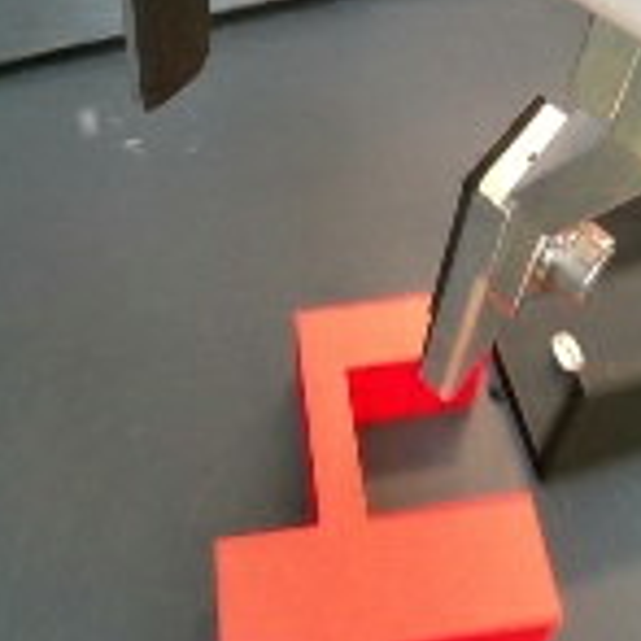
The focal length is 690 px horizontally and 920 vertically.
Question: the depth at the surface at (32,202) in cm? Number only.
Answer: 31.4

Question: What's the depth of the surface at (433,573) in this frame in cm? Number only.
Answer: 20.9

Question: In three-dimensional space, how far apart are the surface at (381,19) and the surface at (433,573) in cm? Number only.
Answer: 24.9

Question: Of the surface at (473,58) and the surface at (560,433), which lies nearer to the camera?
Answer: surface at (560,433)

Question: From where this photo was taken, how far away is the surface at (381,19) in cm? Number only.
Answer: 38.0

